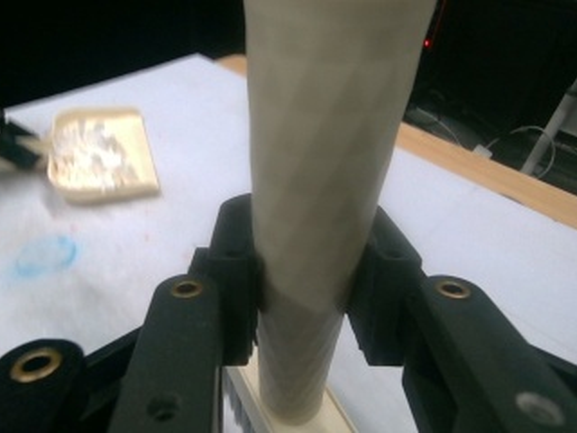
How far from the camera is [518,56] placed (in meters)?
1.533

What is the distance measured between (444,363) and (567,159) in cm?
207.1

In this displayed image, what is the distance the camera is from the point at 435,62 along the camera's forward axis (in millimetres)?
1891

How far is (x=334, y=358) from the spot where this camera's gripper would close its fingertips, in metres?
0.182

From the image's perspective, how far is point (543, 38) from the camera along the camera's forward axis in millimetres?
1429

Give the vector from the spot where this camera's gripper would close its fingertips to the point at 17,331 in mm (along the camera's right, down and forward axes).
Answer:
(-202, 76, 161)

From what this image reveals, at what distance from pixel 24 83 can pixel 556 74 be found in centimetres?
172.8

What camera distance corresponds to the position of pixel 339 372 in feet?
0.848

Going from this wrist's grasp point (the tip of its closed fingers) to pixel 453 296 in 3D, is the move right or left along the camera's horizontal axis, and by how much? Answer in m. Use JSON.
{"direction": "right", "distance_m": 0.027}

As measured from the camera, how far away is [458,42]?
1.763 metres

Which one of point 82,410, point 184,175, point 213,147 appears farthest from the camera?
point 213,147

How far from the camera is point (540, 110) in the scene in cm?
151.7

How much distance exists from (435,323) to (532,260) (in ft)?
1.178

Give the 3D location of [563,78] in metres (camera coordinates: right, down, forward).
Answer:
(0.953, -0.480, 1.412)

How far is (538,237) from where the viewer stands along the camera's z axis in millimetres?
390

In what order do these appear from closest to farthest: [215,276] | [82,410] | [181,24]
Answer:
[82,410], [215,276], [181,24]

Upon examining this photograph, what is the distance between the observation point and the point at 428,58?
1891mm

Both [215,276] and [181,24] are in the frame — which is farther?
[181,24]

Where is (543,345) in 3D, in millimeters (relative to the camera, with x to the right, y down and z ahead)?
(189, 96, 300)

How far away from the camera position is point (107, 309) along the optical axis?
294 mm

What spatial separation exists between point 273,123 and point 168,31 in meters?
1.472

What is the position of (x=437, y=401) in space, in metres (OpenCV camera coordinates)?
(0.026, 0.032, 0.069)

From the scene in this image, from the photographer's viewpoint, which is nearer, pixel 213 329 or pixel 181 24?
pixel 213 329

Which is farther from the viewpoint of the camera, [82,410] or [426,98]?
[426,98]

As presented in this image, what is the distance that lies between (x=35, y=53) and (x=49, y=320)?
1060mm

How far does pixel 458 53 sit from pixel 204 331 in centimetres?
202.2

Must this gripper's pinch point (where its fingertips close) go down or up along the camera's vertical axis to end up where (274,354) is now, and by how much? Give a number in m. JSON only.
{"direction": "down", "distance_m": 0.027}
